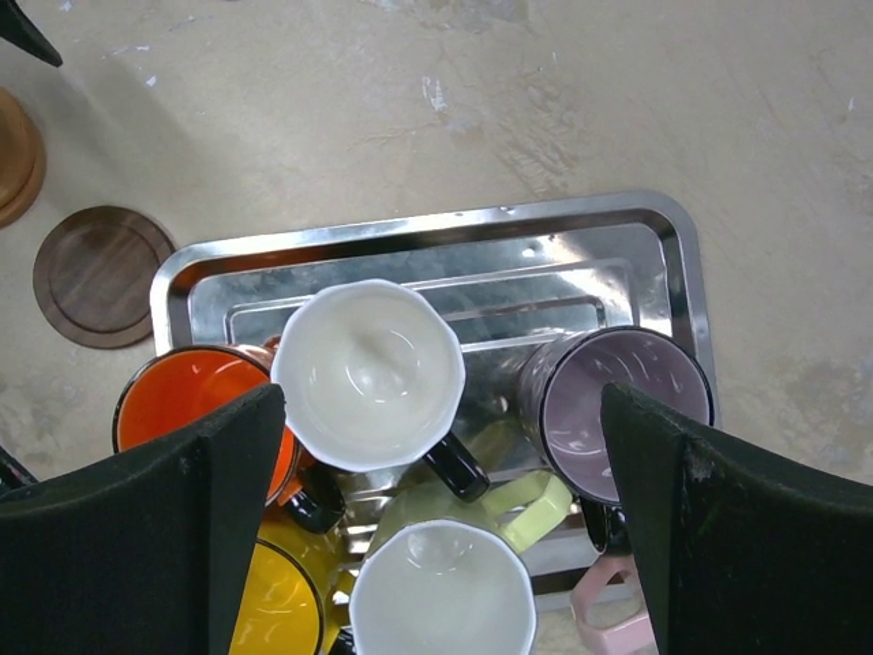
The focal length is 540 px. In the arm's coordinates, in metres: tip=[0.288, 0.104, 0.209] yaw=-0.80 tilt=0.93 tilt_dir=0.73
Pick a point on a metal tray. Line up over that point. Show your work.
Metal tray: at (655, 232)
Spot straight below the gripper: (434, 375)
Error right in the picture: about 0.149 m
Error up in the picture: about 0.088 m
Picture right, in the arm's axes = (cos(yaw), sin(yaw)) = (cos(-0.80), sin(-0.80)) = (0.697, -0.717)
Picture up, in the arm's axes = (-sin(yaw), cos(yaw)) = (0.717, 0.697)
Move = error right * picture right + error up * picture up = 0.149 * (0.697, -0.717) + 0.088 * (0.717, 0.697) = (0.167, -0.045) m
Target = tip + move = (0.288, 0.104) + (0.167, -0.045) = (0.455, 0.059) m
Length of the move = sqrt(0.167^2 + (-0.045)^2) = 0.173 m
Lined up already (within 0.02 m)? 0.173 >= 0.02, so no
